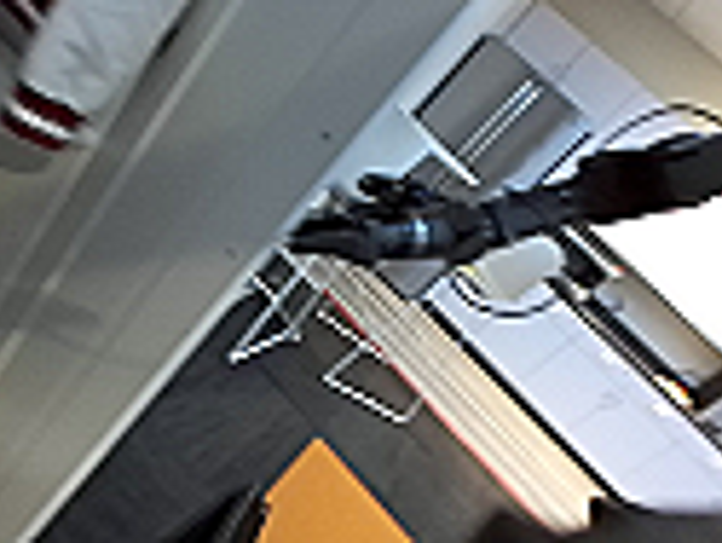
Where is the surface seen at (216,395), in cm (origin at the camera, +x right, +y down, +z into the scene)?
(-51.8, 44.5, 180.8)

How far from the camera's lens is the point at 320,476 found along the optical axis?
6.160ft

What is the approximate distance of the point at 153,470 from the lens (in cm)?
139.0

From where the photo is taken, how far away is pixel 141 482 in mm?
1337

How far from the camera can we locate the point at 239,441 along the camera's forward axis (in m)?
1.724

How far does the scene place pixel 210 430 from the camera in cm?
165.9

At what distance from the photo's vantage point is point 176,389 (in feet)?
5.500

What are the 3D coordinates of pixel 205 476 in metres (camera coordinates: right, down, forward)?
(-0.469, 0.616, 1.506)

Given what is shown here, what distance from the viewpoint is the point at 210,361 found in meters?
1.929

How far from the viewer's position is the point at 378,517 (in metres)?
1.931

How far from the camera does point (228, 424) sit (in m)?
1.743

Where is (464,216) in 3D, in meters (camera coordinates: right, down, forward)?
(0.113, -0.060, 0.580)
